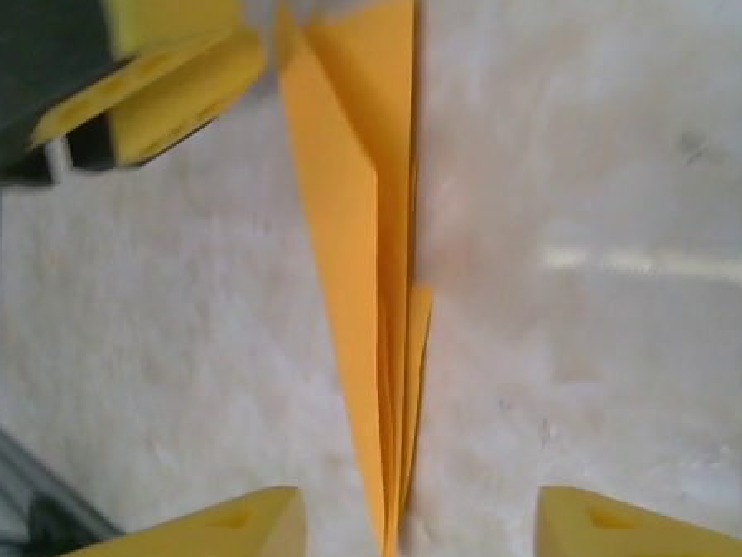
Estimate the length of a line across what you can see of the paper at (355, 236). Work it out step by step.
Actual size: about 17.7 cm
Opposite edges: (345, 17), (370, 518)
Size in the image = sqrt((370 - 345)^2 + (518 - 17)^2) = 502 px
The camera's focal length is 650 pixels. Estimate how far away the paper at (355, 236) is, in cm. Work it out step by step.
Distance = focal length * actual size / size in the image = 650 * 17.7 / 502 = 22.9 cm
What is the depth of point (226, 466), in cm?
28.9
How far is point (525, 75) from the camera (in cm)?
18.5
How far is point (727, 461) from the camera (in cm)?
14.3
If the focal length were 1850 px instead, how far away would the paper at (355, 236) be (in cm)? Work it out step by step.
Distance = focal length * actual size / size in the image = 1850 * 17.7 / 502 = 65.2 cm
